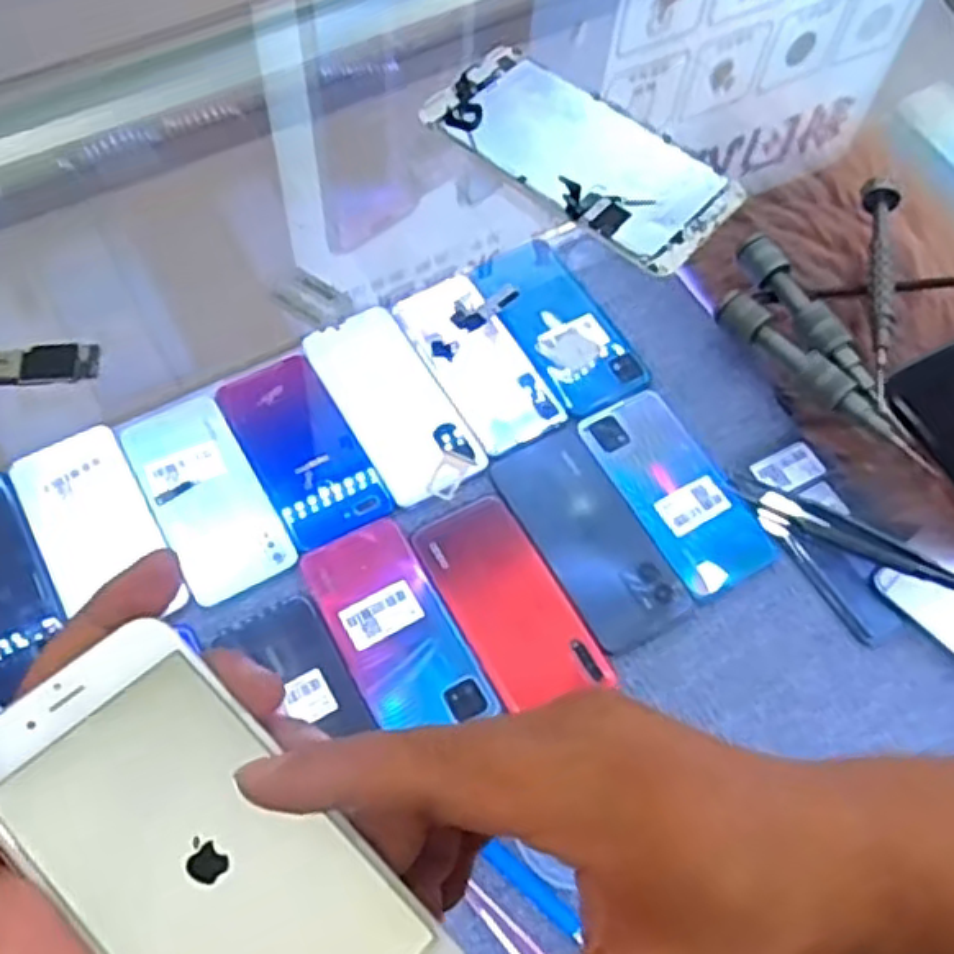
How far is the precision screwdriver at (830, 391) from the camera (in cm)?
39.5
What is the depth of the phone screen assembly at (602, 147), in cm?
45.9
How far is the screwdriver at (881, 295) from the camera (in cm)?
41.8
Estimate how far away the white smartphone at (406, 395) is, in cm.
70.4
